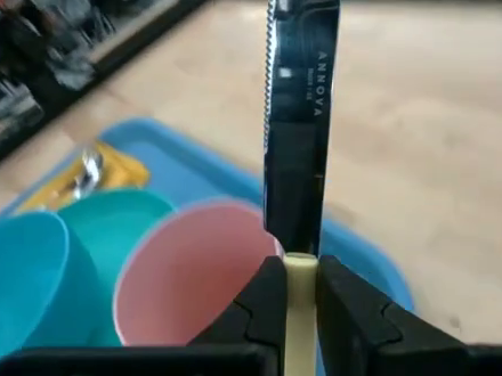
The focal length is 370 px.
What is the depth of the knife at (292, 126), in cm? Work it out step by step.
True size ≈ 1.4 cm
Endpoints: (265, 125), (329, 128)
Size in pixels = √((329 − 265)² + (128 − 125)²) = 64 px
Depth = focal length × true size ÷ size in pixels = 370 × 1.4 ÷ 64 = 8.1 cm
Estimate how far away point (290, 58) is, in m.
0.079
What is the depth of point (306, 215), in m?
0.090
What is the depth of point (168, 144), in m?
0.425
